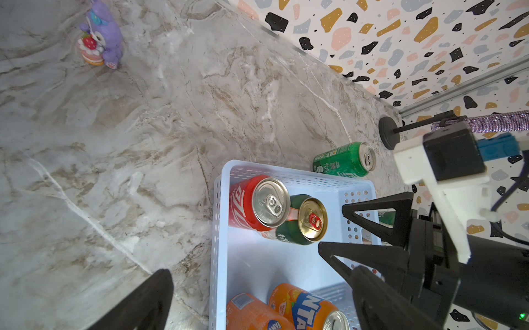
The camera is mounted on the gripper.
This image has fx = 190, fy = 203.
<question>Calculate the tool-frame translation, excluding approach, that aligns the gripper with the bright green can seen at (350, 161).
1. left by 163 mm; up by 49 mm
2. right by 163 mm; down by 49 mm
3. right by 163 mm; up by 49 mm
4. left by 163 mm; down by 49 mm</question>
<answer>2</answer>
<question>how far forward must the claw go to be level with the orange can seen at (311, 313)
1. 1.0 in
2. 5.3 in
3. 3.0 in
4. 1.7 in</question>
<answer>3</answer>
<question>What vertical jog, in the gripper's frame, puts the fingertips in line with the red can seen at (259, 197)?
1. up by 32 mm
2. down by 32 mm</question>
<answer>2</answer>
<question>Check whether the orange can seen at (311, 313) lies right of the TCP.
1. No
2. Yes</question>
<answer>2</answer>
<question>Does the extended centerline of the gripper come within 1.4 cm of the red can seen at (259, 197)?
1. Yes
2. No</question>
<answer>2</answer>
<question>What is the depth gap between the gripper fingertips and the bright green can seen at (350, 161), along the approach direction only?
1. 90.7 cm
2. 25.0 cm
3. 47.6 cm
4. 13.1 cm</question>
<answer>2</answer>
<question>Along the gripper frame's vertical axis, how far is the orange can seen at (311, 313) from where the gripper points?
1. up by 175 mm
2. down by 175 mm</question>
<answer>2</answer>
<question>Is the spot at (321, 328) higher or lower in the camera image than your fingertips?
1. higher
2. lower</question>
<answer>2</answer>
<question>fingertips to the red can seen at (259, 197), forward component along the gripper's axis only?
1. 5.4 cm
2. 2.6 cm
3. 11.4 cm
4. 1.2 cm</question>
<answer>3</answer>
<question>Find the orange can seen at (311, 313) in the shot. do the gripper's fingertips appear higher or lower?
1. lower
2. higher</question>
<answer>2</answer>
